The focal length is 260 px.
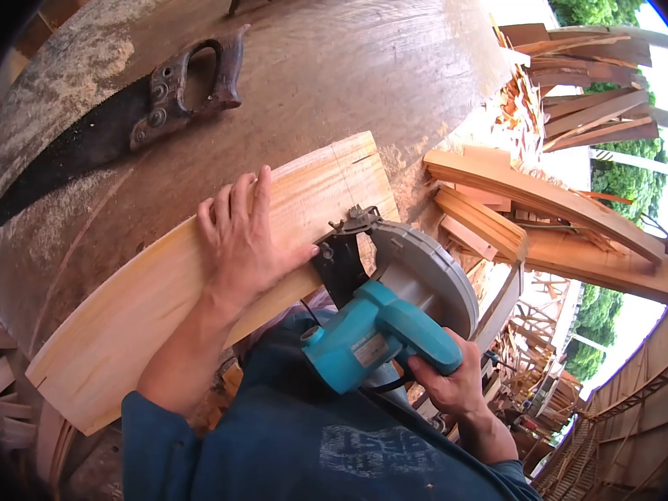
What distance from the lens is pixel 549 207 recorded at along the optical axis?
1137 mm

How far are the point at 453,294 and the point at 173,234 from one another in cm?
34.2

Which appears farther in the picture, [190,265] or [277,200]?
[277,200]

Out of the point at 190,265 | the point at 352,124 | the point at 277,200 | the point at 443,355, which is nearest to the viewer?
the point at 443,355

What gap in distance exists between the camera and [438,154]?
1.610 m

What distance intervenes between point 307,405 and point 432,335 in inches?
7.12

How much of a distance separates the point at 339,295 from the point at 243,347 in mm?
284

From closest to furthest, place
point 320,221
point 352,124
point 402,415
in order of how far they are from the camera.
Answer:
point 402,415
point 320,221
point 352,124

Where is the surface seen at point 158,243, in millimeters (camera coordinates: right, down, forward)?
(-216, -10, 263)

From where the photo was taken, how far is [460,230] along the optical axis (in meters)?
1.669

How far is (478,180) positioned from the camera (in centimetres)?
130.6

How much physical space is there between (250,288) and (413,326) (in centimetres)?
18.0

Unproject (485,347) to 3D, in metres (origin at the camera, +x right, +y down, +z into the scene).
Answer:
(0.780, 0.502, 1.095)

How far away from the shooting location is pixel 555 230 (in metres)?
1.604

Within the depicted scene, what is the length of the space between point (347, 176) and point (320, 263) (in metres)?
0.130

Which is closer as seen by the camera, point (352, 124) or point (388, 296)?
point (388, 296)

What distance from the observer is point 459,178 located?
1450mm

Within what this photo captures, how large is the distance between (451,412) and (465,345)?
8.3 centimetres

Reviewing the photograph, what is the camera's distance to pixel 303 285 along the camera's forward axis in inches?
14.56

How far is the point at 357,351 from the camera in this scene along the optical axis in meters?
0.272

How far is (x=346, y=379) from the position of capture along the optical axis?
268 mm

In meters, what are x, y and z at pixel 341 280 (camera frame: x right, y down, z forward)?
(0.011, 0.046, 0.395)

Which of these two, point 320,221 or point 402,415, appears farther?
point 320,221
